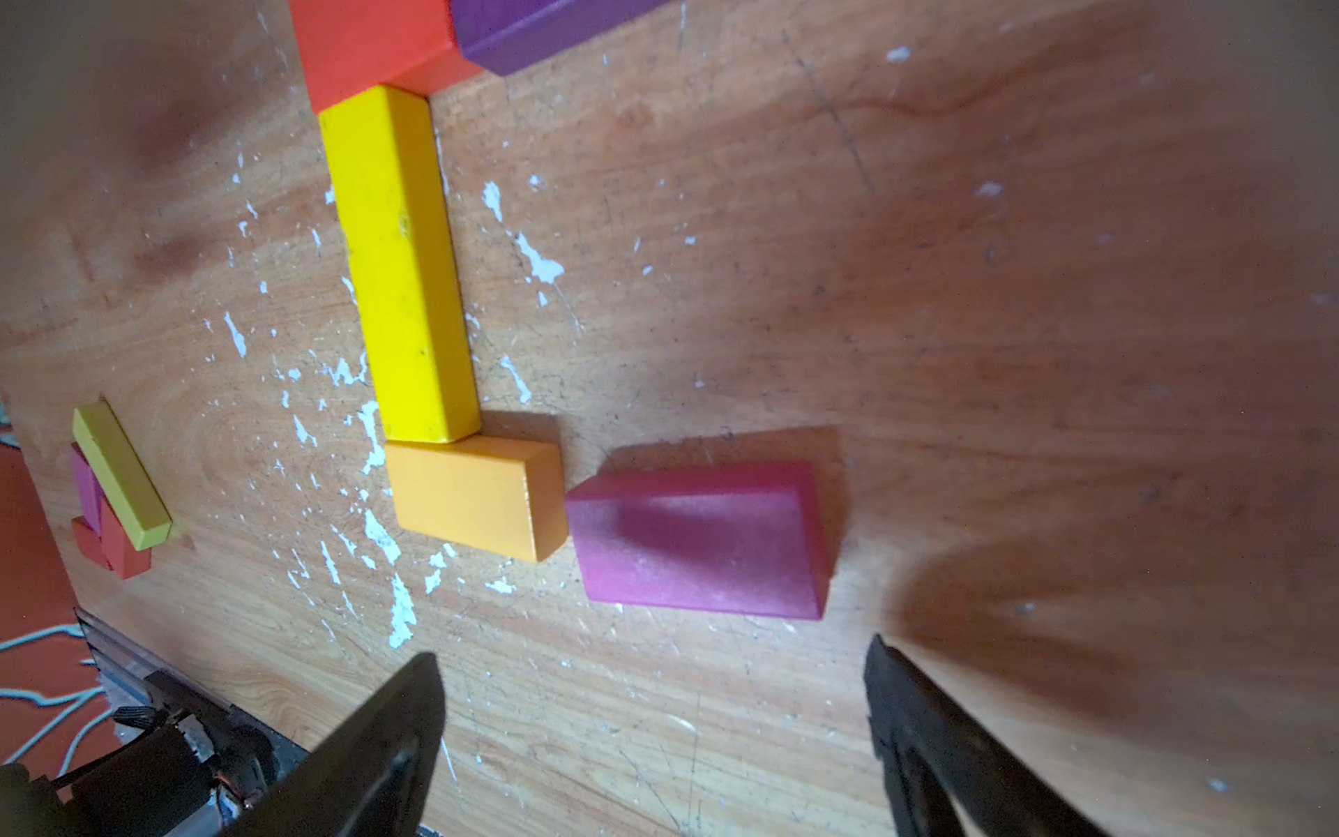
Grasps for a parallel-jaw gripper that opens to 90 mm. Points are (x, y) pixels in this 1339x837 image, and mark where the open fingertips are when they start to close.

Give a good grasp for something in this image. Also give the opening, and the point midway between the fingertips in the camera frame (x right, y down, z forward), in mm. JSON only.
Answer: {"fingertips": [[677, 423], [717, 627]], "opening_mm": 51, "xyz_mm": [11, 28, 117]}

